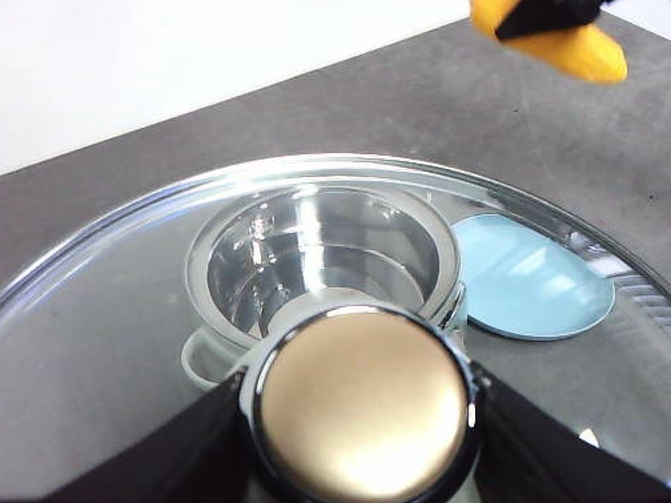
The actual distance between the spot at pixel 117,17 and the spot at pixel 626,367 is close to 0.739 m.
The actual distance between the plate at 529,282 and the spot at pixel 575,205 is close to 0.156 m.
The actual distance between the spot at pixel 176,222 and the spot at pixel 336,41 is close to 0.902 m.
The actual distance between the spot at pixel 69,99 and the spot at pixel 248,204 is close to 0.746 m.
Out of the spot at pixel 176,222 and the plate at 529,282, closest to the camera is the spot at pixel 176,222.
